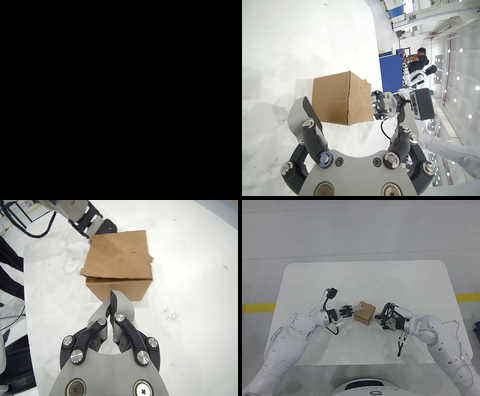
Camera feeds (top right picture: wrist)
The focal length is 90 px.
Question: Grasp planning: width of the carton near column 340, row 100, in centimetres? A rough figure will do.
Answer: About 8 centimetres.

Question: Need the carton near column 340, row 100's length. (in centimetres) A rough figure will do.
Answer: I'd guess 11 centimetres.

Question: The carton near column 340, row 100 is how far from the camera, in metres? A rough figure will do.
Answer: About 0.13 metres from the camera.

